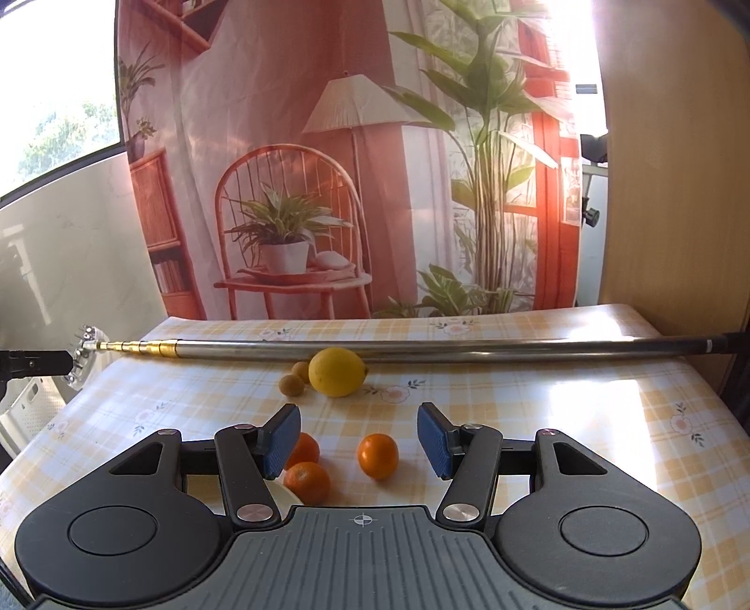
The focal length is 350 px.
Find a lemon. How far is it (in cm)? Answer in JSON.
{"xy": [337, 371], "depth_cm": 36.9}
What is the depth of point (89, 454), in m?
0.322
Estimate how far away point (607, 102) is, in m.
0.390
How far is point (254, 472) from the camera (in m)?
0.073
